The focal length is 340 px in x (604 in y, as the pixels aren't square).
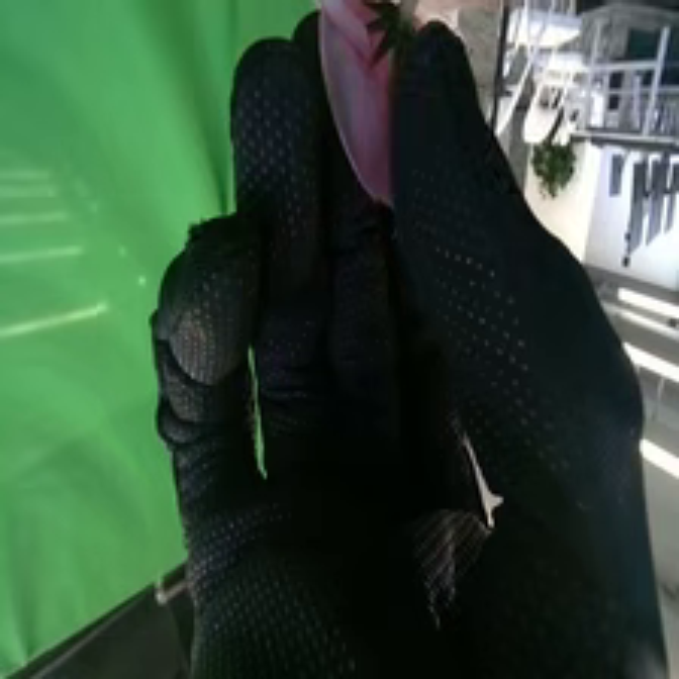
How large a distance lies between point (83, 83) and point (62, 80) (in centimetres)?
4.3

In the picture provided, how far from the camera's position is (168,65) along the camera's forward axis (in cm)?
103.1

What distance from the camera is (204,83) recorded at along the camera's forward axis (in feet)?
3.694

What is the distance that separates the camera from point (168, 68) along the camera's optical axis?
3.385 ft

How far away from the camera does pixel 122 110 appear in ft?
3.150

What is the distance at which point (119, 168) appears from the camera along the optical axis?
0.979m

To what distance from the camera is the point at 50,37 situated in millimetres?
828

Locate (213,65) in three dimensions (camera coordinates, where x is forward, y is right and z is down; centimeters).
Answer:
(114.5, -43.4, -51.5)

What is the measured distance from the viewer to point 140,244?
3.486 feet

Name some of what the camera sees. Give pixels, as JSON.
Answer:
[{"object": "pink flower", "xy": [359, 98]}]

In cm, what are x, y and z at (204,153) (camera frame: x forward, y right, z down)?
(116.2, -47.1, -35.3)

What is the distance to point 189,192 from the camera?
114.6cm
